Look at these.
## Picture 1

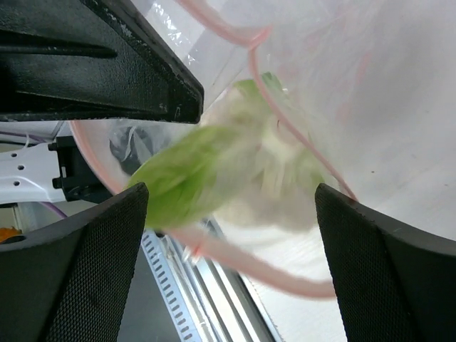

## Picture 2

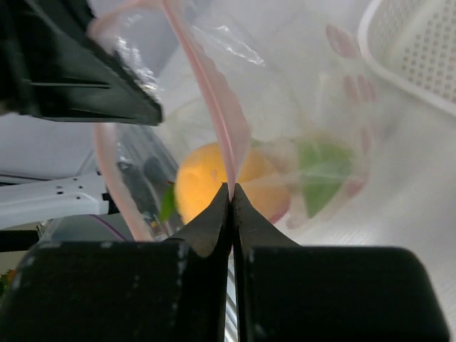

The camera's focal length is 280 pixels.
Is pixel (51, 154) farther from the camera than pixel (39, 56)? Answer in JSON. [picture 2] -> {"result": true}
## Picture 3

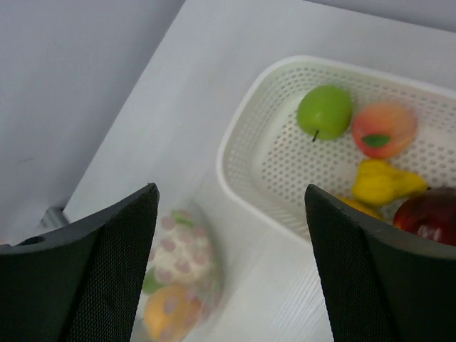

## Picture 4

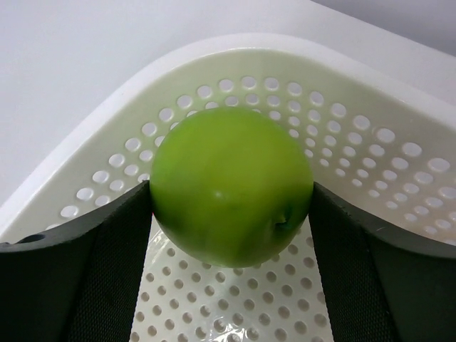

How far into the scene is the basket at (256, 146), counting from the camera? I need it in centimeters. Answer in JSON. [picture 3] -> {"result_cm": 49.3}
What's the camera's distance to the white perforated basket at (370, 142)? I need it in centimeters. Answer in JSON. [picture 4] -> {"result_cm": 13.0}
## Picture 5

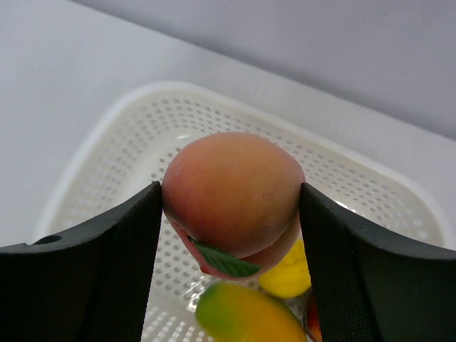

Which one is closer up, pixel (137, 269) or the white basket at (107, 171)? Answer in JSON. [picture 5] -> {"result": "pixel (137, 269)"}
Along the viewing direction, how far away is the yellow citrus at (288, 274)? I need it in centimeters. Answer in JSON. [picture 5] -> {"result_cm": 24.7}
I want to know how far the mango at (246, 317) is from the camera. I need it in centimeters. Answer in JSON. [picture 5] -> {"result_cm": 23.7}
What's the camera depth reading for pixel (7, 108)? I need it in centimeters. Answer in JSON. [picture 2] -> {"result_cm": 17.5}
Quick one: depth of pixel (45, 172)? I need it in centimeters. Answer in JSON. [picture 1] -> {"result_cm": 32.4}
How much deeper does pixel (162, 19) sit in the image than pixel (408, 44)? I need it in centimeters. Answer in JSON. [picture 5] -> {"result_cm": 11.1}
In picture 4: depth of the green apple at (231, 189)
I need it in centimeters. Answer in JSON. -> {"result_cm": 11.2}
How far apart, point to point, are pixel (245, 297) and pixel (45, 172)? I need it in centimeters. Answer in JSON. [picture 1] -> {"result_cm": 29.0}
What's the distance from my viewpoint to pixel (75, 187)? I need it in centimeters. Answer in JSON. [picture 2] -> {"result_cm": 44.4}
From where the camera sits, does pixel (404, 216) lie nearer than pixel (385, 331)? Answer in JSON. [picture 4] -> {"result": false}
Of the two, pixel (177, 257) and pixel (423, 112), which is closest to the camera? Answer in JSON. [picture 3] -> {"result": "pixel (423, 112)"}
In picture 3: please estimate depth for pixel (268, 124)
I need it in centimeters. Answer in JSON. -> {"result_cm": 49.4}
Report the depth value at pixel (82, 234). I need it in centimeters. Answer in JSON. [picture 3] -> {"result_cm": 7.9}
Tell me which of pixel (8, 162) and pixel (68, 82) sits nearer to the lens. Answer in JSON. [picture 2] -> {"result": "pixel (68, 82)"}
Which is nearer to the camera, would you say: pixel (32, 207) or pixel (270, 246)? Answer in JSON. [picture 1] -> {"result": "pixel (270, 246)"}
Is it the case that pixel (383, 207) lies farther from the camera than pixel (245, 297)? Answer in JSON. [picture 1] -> {"result": false}
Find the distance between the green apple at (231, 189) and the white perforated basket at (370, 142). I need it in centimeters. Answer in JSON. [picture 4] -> {"result_cm": 7.1}
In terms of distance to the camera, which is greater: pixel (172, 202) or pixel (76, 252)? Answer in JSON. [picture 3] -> {"result": "pixel (172, 202)"}
